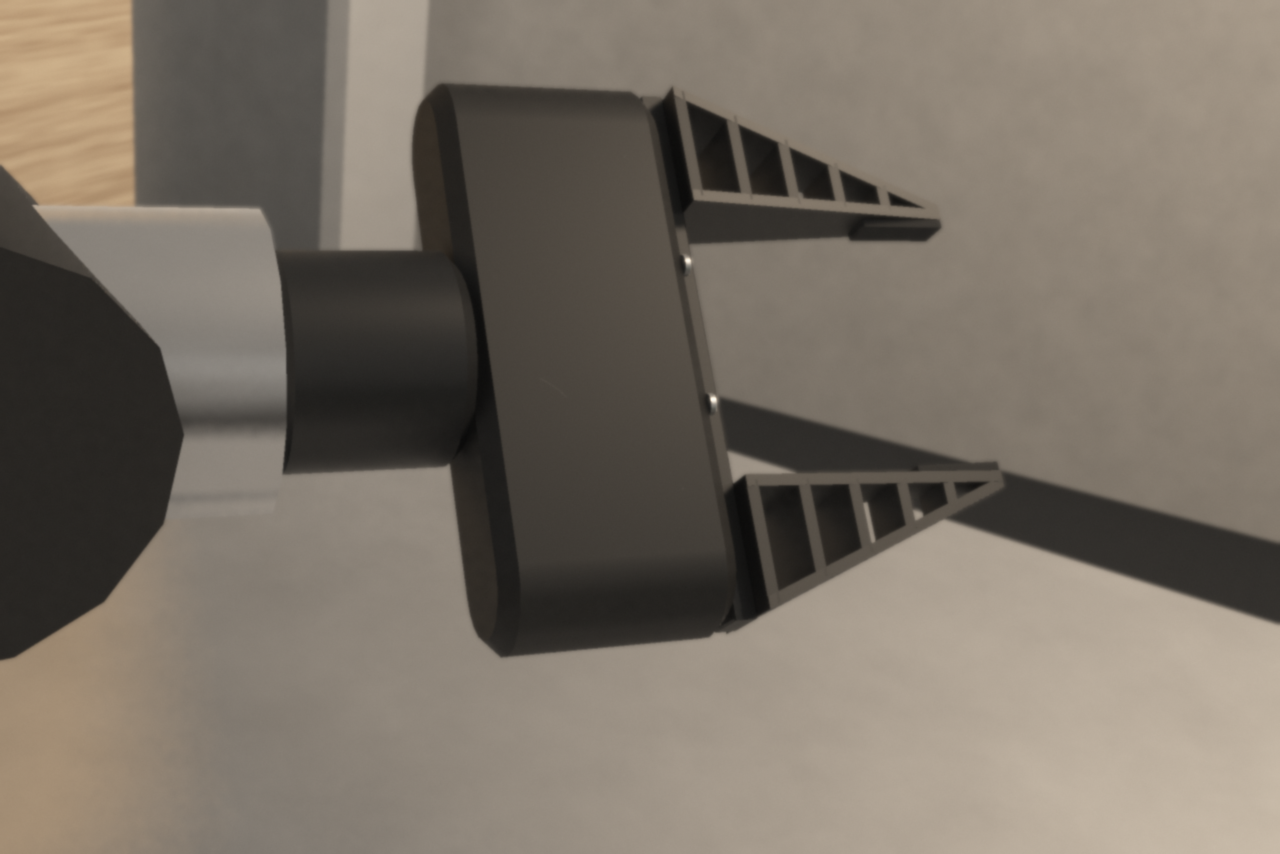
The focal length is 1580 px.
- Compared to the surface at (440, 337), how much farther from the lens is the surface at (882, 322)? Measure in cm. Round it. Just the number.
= 202
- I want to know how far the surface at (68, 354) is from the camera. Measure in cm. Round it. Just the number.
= 28
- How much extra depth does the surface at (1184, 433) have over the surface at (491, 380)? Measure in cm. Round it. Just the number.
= 191
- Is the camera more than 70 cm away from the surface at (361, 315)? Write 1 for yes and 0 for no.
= 0
